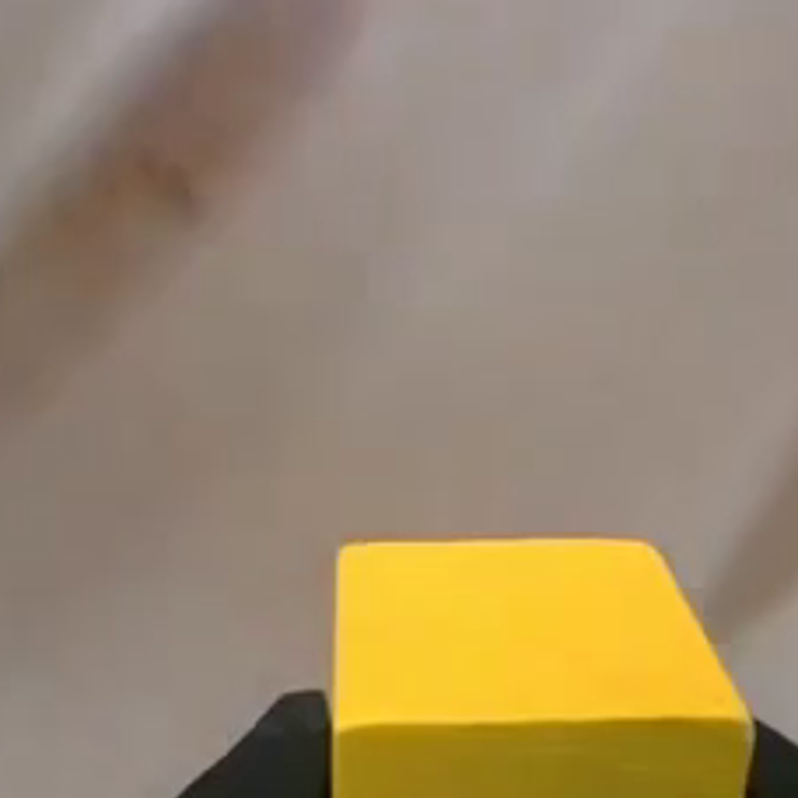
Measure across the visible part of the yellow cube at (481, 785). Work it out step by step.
Real size ≈ 3.0 cm
Edge pixels: (334, 785), (747, 785)
Apparent size = 747 − 334 = 413 px
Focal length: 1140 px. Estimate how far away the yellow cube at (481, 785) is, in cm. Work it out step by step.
Distance from the camera = focal length × real size ÷ apparent size = 1140 × 3.0 ÷ 413 = 8.3 cm
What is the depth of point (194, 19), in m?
0.122
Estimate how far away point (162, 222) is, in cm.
12.6
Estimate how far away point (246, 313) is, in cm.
13.1
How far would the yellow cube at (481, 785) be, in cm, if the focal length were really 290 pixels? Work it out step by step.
Distance from the camera = focal length × real size ÷ apparent size = 290 × 3.0 ÷ 413 = 2.1 cm
